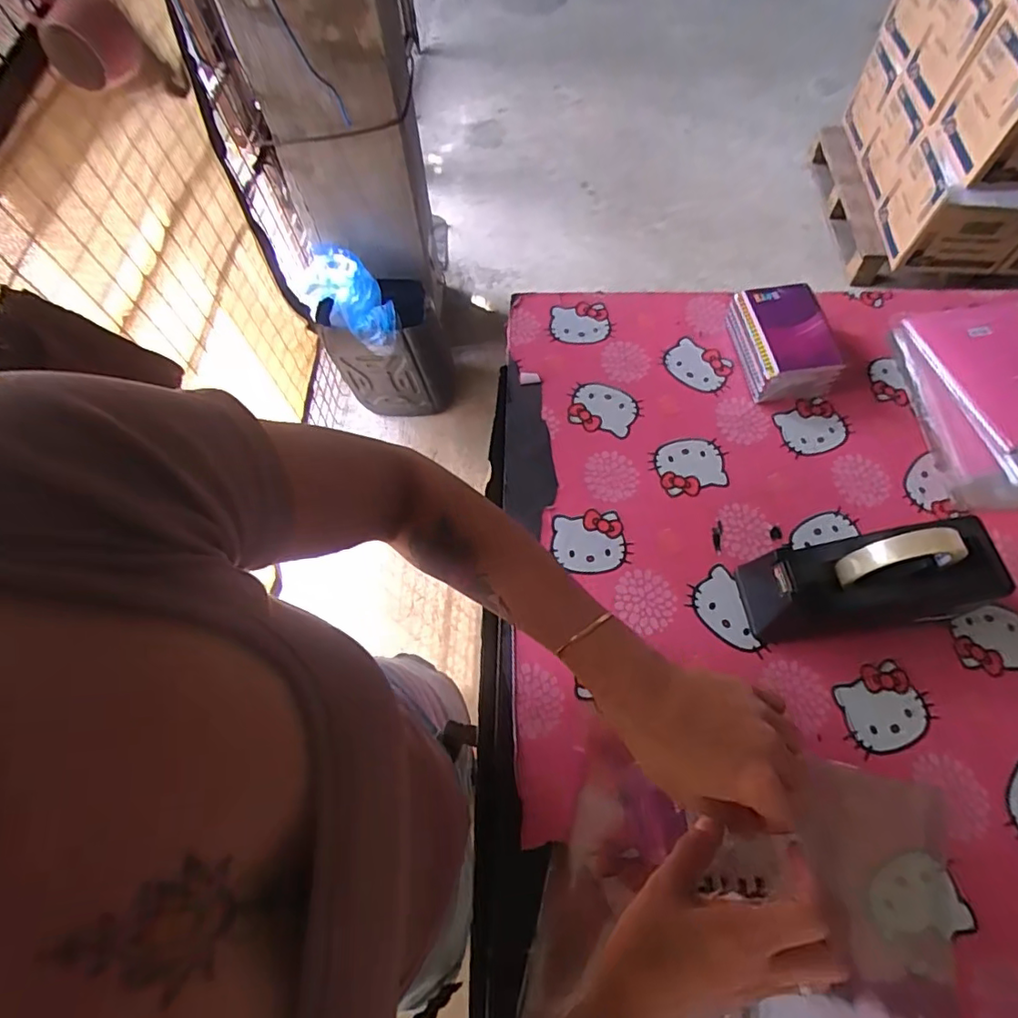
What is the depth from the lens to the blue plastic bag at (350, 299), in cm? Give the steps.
Opposite edges: (304, 271), (399, 324)
True span across the view ≈ 27.0 cm
Apparent span = √((399 − 304)² + (324 − 271)²) = 109 px
Focal length ≈ 570 px
Depth = focal length × true span / apparent span = 570 × 27.0 / 109 = 141.2 cm
